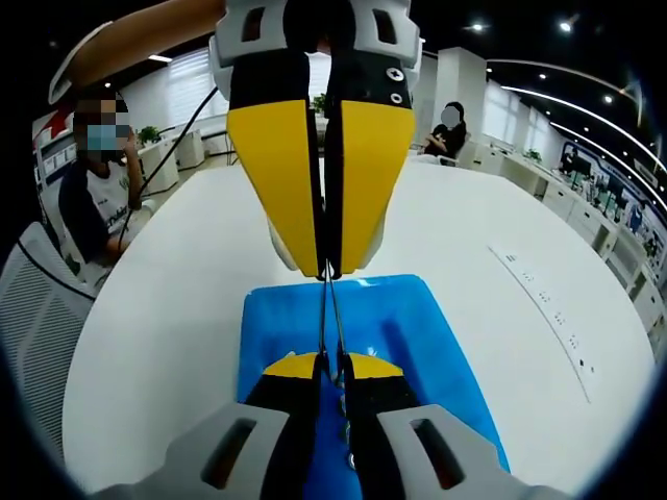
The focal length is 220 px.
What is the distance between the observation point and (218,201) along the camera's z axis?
1.164 feet

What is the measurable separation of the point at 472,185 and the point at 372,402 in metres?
0.630

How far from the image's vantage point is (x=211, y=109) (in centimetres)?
296.1

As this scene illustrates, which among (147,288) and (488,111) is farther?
(488,111)

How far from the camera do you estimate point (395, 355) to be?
151 millimetres

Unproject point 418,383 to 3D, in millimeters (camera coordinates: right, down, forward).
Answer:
(59, 91, 129)

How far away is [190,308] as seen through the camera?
17.5 cm

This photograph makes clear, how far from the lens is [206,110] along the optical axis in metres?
2.948

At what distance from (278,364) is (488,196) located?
23.74 inches

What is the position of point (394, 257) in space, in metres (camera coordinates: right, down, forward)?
(0.069, 0.003, 0.250)

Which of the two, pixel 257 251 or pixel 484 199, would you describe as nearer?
pixel 257 251

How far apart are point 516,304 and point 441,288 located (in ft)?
0.348

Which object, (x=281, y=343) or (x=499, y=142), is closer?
(x=281, y=343)

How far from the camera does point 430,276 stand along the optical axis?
0.226m

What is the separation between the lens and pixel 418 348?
0.138 m

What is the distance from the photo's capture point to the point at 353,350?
0.156 meters

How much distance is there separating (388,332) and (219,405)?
0.143m
